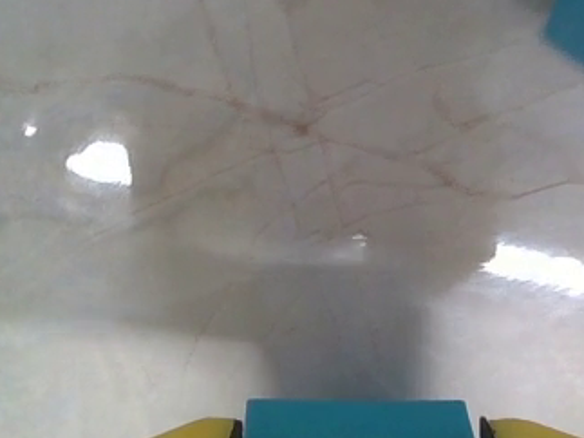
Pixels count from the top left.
How far away does the surface at (425, 339) sit from the point where this was shot? Roughly is fine. -> It's about 0.11 m away.
Give the depth of the surface at (375, 219) relative to the camera. Roughly is fine. -> I'd estimate 0.10 m.
Quick one: depth of the surface at (26, 312)? Roughly is fine. -> It's roughly 0.11 m from the lens.
In the actual world, the surface at (266, 257) is how far from the surface at (568, 415)? Roughly is fine. -> They're about 0.06 m apart.
